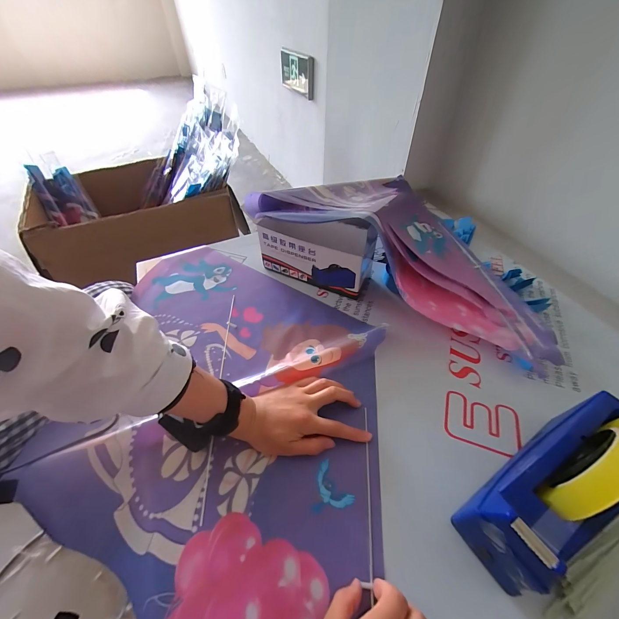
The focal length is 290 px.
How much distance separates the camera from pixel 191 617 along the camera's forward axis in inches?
10.41

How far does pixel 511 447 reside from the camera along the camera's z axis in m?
0.361

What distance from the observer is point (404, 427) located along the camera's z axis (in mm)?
382

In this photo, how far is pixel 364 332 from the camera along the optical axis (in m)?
0.473

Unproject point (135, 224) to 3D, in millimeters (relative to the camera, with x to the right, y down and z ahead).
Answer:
(-575, -282, 941)

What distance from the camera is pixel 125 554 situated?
0.989 ft

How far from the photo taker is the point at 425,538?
0.304m

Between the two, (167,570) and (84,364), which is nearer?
(84,364)

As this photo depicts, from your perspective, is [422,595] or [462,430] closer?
[422,595]

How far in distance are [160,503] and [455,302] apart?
0.496 meters

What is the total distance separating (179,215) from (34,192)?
562mm

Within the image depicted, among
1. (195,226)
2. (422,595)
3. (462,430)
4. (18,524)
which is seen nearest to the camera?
(422,595)

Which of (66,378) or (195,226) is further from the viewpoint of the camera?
(195,226)

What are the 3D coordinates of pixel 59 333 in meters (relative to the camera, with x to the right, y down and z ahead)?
(-0.168, 0.016, 0.192)

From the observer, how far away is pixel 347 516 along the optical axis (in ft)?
1.035

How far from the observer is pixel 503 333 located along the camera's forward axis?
1.451ft

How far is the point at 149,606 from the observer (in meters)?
0.270

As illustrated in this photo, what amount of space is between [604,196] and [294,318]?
90.5cm

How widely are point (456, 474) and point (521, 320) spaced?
274mm

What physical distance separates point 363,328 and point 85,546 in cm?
44.4

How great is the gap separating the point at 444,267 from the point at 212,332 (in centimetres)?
42.9

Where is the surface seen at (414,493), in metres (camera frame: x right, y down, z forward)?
(0.121, 0.213, 0.329)

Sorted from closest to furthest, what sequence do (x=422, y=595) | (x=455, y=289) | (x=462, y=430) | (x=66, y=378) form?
1. (x=66, y=378)
2. (x=422, y=595)
3. (x=462, y=430)
4. (x=455, y=289)
